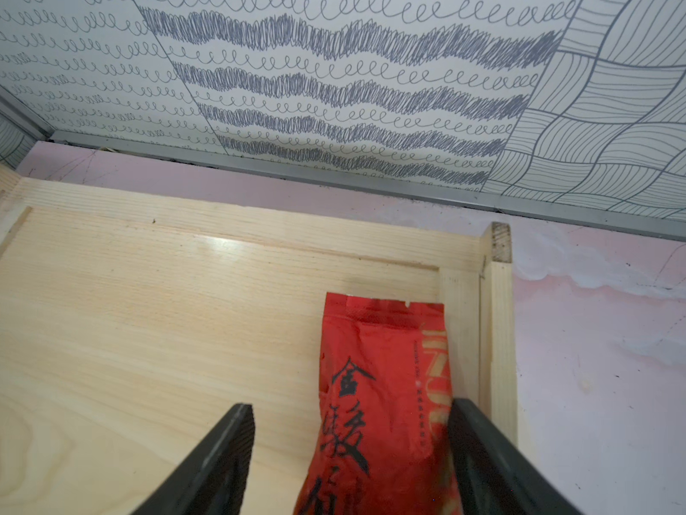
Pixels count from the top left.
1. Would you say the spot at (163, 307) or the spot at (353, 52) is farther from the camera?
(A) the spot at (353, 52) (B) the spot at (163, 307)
A
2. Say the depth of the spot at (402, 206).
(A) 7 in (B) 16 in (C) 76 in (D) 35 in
B
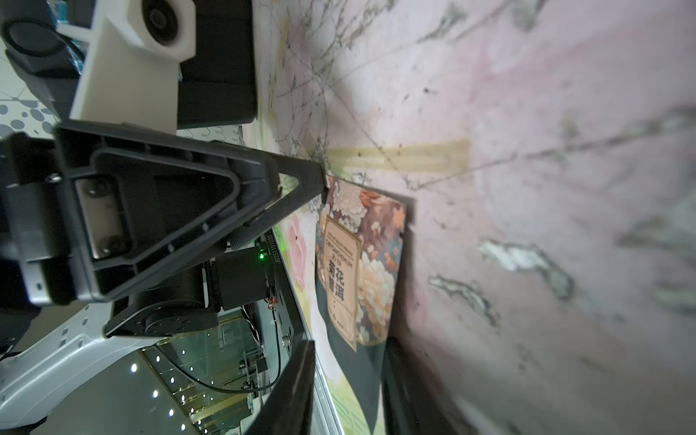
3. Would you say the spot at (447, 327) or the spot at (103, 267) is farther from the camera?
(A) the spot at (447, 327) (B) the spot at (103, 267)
B
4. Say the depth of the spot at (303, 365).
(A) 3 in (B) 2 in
A
